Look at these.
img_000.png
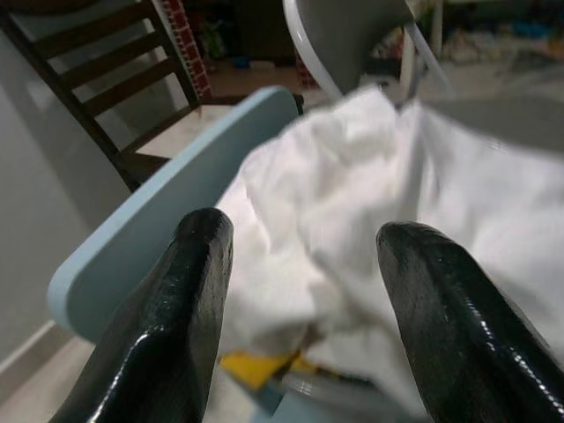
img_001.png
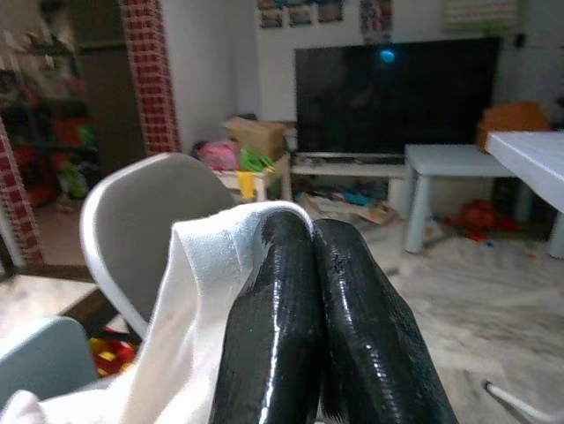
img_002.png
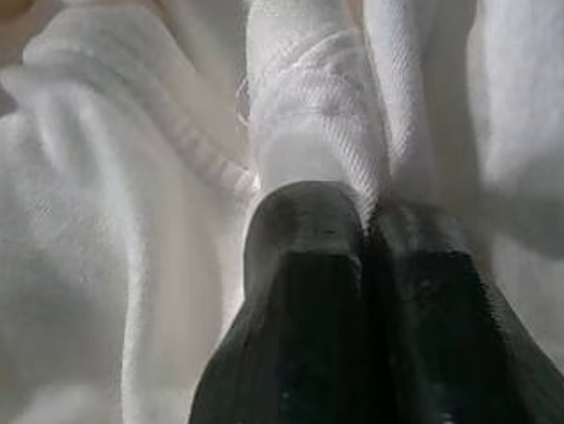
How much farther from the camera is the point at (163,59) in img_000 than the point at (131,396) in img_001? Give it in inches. 41.3in
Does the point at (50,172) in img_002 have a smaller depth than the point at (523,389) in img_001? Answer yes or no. yes
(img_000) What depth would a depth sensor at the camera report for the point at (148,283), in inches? 2.6in
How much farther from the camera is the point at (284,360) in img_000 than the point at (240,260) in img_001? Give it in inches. 4.2in
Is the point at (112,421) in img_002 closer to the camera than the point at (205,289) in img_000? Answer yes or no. no
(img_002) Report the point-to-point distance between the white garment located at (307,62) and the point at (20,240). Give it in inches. 2.2in
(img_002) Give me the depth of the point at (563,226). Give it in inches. 4.4in
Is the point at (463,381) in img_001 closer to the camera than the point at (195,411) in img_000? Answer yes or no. no
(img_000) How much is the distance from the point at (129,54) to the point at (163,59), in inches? 5.8in
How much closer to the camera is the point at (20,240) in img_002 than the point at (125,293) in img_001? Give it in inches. 14.4in
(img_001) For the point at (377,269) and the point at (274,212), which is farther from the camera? the point at (274,212)
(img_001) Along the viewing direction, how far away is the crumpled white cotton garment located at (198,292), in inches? 4.0in
